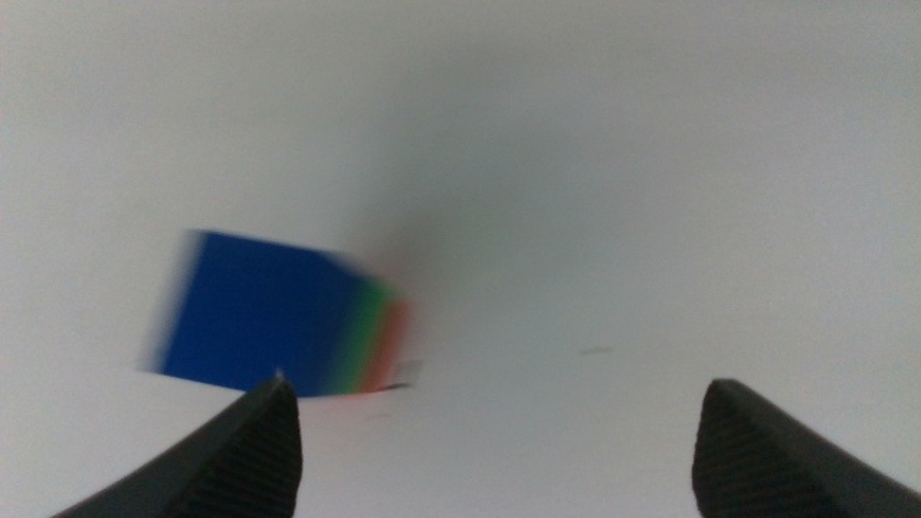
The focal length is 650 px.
Question: Could you work out how far sideways the hand needs to shift to line up with the blue cube near 259,311? (Unit: inches)
Answer: left by 3.1 in

Question: How far forward must the end effector still travel before its fingertips come level with the blue cube near 259,311? (Unit: inches)
Answer: 4.5 in

